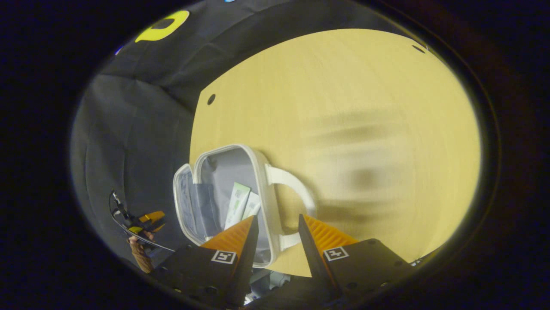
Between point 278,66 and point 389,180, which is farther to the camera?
point 278,66

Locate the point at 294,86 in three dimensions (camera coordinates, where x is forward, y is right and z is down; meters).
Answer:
(0.196, 0.032, -0.134)

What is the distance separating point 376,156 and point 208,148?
1.109ft

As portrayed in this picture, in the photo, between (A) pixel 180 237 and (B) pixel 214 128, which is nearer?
(B) pixel 214 128

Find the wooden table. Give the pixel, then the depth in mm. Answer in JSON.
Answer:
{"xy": [344, 108], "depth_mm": 148}

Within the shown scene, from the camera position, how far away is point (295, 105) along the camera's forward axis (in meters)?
0.189

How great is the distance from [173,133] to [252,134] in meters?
0.648

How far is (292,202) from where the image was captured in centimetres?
16.7

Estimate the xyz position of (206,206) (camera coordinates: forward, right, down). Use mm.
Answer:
(212, -124, 98)

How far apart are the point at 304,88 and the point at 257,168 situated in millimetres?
156

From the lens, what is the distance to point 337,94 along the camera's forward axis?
155 mm

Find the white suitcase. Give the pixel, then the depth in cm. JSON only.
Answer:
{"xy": [260, 181], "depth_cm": 14.2}

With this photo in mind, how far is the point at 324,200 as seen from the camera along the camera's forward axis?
0.147 m

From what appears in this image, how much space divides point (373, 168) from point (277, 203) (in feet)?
0.424

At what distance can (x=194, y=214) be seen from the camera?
25.8cm

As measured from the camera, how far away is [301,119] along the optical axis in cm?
18.0

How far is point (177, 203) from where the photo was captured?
285 millimetres

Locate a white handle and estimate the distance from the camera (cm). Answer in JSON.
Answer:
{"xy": [300, 185], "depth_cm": 13.0}

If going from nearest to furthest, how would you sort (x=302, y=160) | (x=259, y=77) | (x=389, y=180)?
(x=389, y=180)
(x=302, y=160)
(x=259, y=77)

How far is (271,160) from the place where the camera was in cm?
19.8
